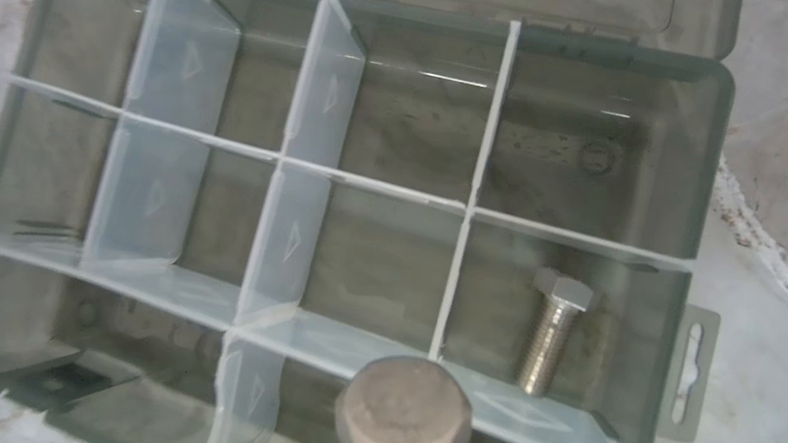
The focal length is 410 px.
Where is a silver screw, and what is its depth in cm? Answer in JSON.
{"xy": [567, 294], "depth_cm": 16.1}
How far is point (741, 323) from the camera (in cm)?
17.2
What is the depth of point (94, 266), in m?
0.167
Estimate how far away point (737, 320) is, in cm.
17.3
